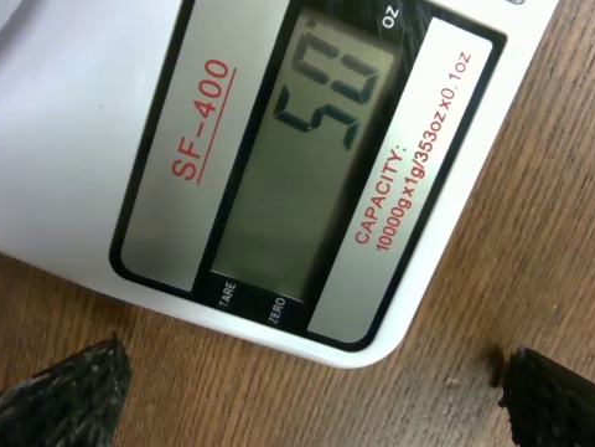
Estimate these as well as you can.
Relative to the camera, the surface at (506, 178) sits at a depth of 9 cm.
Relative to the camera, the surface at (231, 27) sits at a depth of 7 cm.
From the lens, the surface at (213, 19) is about 7 cm away.
